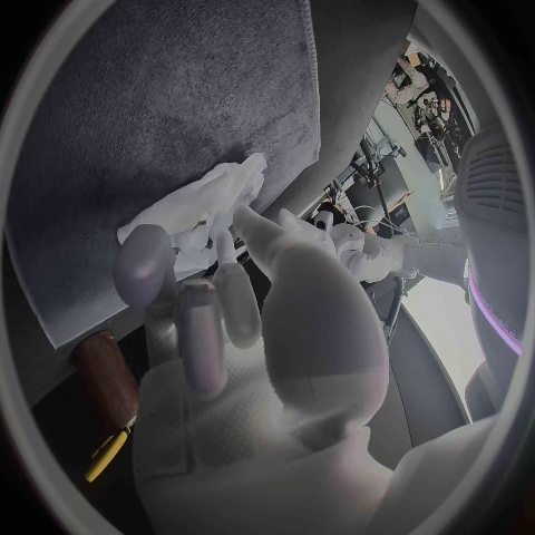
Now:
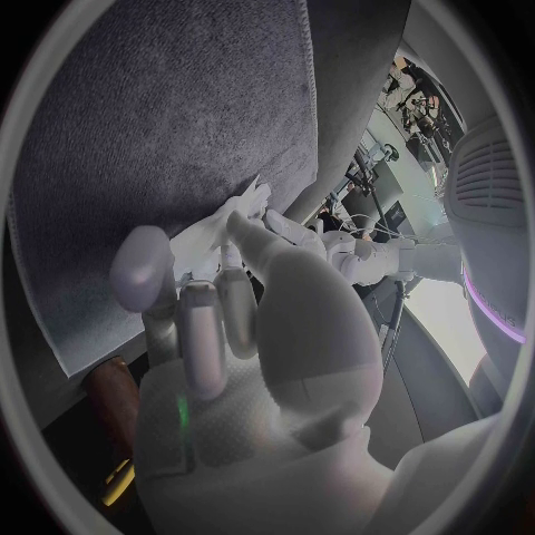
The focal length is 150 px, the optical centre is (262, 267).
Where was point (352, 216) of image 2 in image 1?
[356, 208]
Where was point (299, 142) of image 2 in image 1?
[298, 109]
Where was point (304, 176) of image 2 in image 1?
[305, 153]
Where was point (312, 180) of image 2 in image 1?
[314, 159]
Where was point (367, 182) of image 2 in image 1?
[372, 173]
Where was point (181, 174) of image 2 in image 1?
[160, 127]
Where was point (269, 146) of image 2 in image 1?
[262, 107]
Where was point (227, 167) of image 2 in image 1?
[214, 125]
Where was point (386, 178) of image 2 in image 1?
[392, 174]
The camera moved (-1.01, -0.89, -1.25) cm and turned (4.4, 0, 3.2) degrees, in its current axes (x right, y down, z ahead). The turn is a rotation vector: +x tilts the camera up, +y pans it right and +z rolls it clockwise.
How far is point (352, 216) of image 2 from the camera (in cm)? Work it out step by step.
Same point in image 1: (356, 208)
Lens distortion: too large to triangulate
Depth by eye: about 107.6 cm
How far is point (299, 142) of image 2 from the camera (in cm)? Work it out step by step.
Same point in image 1: (298, 109)
Lens distortion: too large to triangulate
Depth by eye: about 12.7 cm
